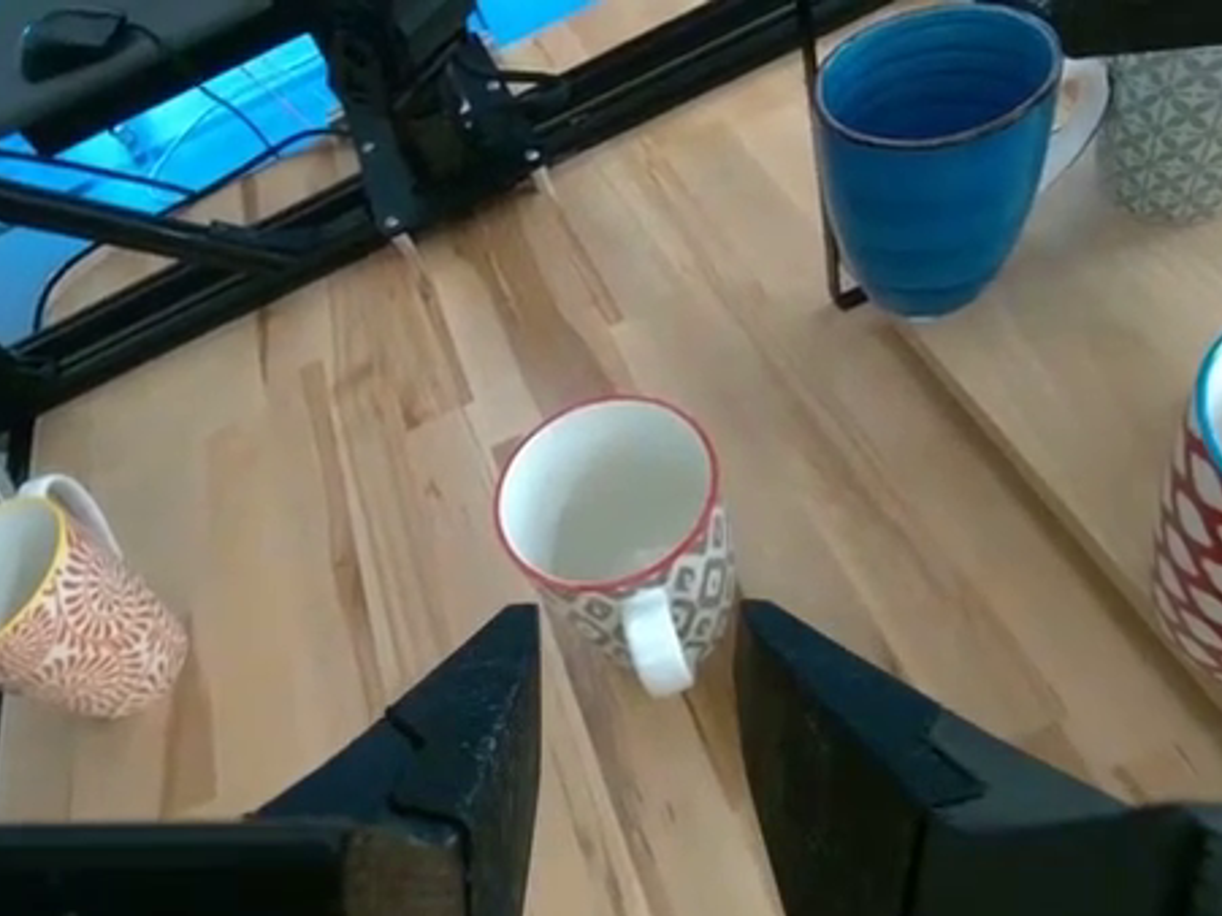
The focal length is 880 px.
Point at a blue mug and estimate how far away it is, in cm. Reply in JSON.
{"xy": [936, 93], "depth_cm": 36.4}
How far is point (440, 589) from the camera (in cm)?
45.1
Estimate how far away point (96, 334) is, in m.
0.657
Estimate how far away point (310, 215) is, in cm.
65.1
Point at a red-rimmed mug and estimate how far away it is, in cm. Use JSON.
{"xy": [611, 516], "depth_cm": 37.1}
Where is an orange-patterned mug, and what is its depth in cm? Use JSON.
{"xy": [33, 611], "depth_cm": 38.5}
